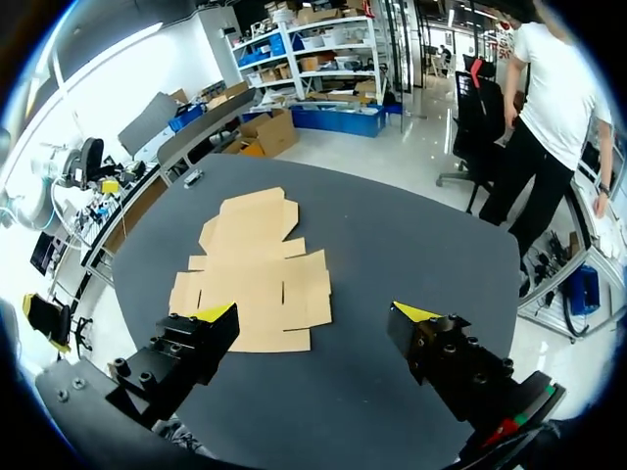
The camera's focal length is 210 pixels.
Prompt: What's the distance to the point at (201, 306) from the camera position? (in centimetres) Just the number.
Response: 36.3

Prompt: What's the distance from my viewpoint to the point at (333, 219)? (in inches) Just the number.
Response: 17.1

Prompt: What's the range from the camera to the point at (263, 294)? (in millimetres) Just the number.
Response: 360

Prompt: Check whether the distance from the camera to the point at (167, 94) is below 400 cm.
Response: Yes.

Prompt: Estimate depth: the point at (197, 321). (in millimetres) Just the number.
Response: 75

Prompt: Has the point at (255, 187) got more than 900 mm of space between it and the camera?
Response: No.

